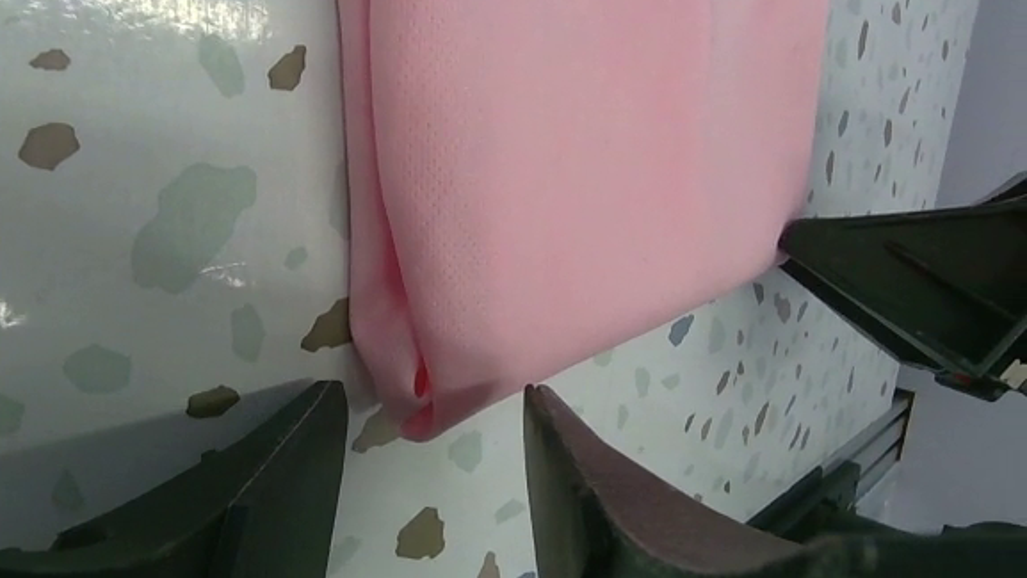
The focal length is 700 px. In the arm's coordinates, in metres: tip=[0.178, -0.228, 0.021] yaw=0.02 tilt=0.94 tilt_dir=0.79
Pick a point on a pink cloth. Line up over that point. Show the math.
Pink cloth: at (586, 31)
Where the gripper would land: (428, 398)
Error right in the image ~ 0.052 m
Error up in the image ~ 0.079 m
Image right, in the arm's axes = (cos(yaw), sin(yaw)) = (cos(0.02), sin(0.02)) = (1.000, 0.020)
Image up, in the arm's axes = (-sin(yaw), cos(yaw)) = (-0.020, 1.000)
Move = error right * image right + error up * image up = 0.052 * (1.000, 0.020) + 0.079 * (-0.020, 1.000) = (0.050, 0.080) m
Goal = tip + move = (0.178, -0.228) + (0.050, 0.080) = (0.228, -0.148) m
Length of the move = sqrt(0.050**2 + 0.080**2) = 0.094 m
Lined up before the move (within 0.02 m)? 0.094 >= 0.02, so no
